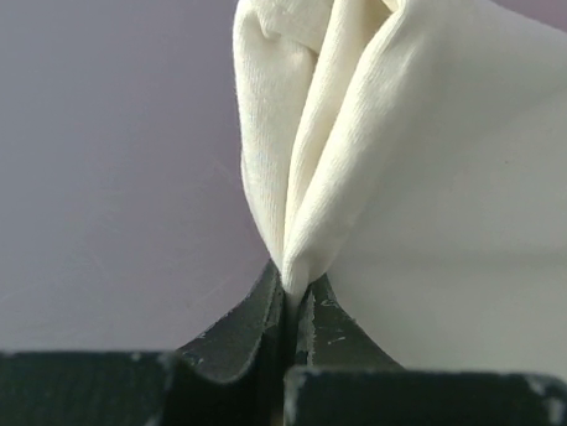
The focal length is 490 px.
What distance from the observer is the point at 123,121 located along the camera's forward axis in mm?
368

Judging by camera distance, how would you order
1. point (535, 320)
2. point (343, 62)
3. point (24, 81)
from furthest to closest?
point (24, 81), point (535, 320), point (343, 62)

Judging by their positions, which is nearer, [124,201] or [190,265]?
[124,201]

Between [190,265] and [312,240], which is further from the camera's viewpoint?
[190,265]

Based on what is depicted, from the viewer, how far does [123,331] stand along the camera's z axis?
0.40 meters

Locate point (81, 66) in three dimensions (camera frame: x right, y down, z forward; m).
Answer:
(-0.140, -0.102, 0.347)

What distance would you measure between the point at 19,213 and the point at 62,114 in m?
0.07

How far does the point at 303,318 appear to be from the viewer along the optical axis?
101 millimetres

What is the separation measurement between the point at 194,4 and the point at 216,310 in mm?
253

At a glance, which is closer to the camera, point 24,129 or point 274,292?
point 274,292

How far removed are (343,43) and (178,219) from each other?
12.30 inches

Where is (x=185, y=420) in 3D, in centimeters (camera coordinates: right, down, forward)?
(-0.8, 1.7, 4.1)

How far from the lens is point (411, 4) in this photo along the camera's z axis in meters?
0.11

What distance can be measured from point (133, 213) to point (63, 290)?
0.08m

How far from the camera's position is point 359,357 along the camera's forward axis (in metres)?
0.08

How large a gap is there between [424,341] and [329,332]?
102 millimetres

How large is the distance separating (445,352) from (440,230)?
49 millimetres

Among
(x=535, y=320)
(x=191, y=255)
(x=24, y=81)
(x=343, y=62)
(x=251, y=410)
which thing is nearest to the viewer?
(x=251, y=410)

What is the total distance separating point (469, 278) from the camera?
0.18 metres

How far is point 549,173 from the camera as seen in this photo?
7.31 inches

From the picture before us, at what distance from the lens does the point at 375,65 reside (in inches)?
4.50

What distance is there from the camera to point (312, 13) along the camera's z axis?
0.11 meters

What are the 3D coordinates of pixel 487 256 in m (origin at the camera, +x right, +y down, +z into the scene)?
(0.079, 0.017, 0.182)
